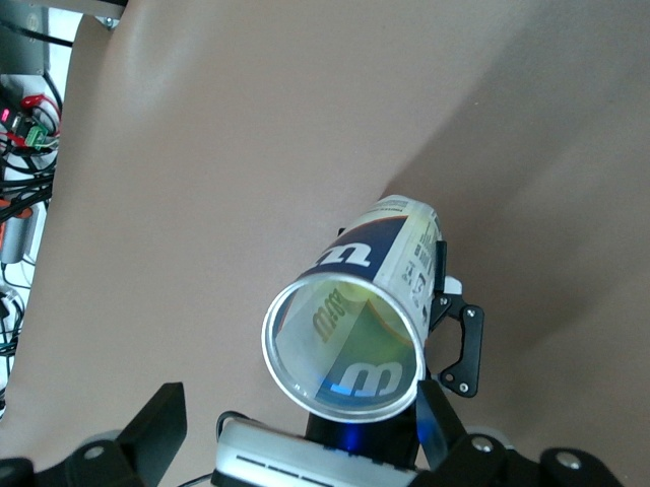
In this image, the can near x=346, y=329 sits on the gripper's right.
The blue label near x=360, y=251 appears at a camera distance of 18.9 cm.
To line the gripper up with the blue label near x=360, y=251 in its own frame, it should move 2.7 cm right and 5.3 cm up.
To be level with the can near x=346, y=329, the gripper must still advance 5.3 cm.
